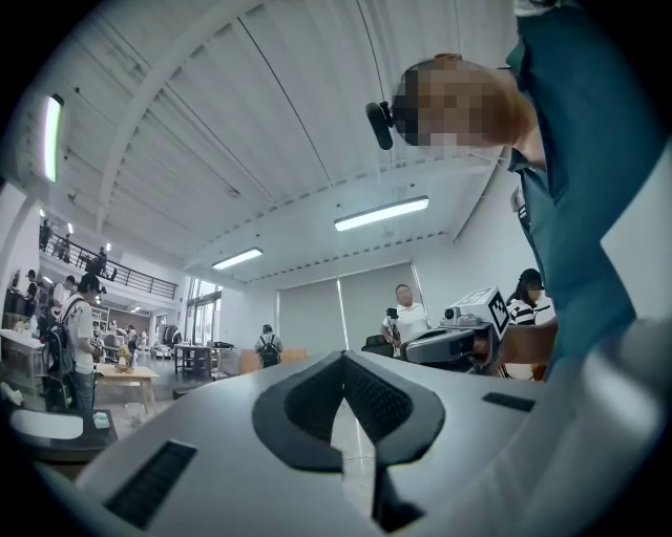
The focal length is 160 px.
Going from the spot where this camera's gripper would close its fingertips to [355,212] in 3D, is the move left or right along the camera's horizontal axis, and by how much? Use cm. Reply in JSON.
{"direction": "right", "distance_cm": 24.7}

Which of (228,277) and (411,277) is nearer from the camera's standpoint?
(411,277)

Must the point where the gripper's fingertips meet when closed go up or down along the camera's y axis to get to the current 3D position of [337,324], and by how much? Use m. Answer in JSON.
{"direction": "down", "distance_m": 1.156}

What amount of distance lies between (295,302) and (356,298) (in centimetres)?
154.9

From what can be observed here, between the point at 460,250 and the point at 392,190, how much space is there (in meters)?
2.257

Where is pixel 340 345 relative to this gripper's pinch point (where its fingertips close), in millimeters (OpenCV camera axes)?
(50, 1603, 3227)

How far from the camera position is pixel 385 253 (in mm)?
3417

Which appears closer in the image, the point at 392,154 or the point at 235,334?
the point at 392,154

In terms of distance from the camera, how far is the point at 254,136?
41.82 inches

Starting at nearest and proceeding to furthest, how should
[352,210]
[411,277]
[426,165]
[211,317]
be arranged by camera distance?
[426,165] → [352,210] → [411,277] → [211,317]

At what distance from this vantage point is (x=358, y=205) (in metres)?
2.107

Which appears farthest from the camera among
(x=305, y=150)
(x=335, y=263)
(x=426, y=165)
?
(x=335, y=263)

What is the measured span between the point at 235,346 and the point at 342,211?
4.633 meters

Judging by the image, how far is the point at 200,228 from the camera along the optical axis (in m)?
1.956

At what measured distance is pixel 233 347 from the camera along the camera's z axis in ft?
11.605

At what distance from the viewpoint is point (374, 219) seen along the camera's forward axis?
1.854m

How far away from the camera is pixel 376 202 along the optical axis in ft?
6.872

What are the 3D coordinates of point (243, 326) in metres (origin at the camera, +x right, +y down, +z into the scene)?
(-2.712, 1.587, 4.006)

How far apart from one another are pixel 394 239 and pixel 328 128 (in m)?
2.436

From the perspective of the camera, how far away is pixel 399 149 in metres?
1.356

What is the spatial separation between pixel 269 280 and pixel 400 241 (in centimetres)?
345.8

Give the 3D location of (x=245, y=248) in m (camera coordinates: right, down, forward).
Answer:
(-1.737, -0.436, 2.705)

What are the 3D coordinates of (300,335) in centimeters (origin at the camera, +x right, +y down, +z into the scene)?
(-90.2, 155.0, 363.7)

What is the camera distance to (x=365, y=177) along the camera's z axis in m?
1.666

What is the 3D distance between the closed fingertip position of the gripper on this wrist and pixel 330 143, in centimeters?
170.7

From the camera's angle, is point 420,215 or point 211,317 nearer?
point 420,215

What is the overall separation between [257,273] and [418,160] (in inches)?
159.72
